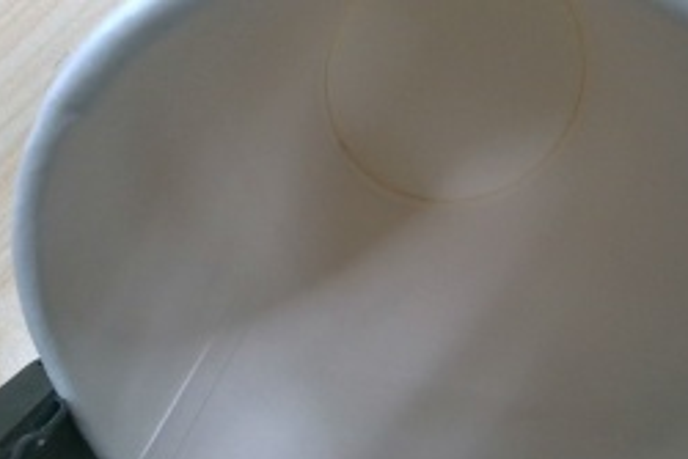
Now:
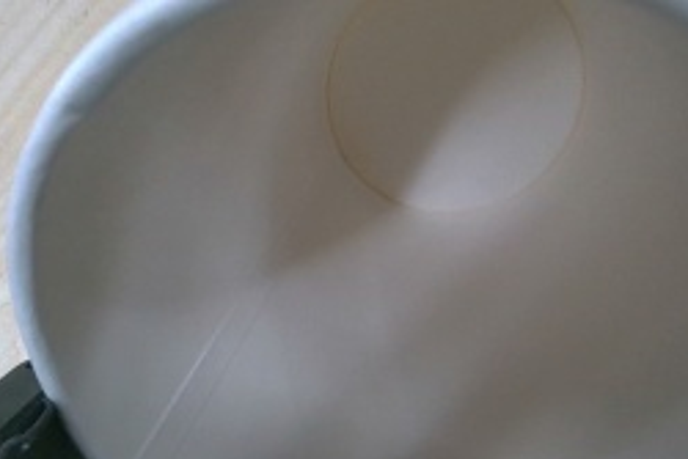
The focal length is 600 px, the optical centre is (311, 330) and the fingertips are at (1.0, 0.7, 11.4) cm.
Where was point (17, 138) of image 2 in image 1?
[17, 166]
